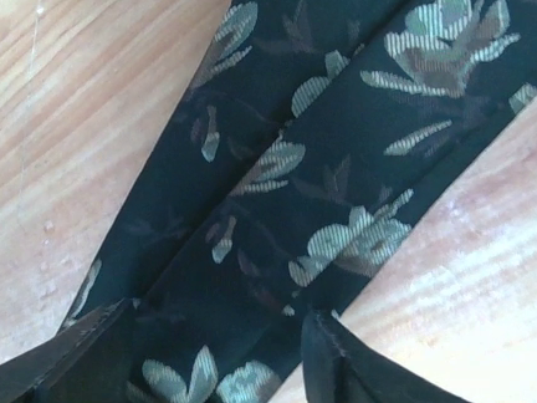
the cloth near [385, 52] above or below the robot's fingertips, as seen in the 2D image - above
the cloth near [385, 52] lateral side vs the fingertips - right
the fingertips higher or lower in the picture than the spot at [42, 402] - higher
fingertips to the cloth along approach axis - 3 cm
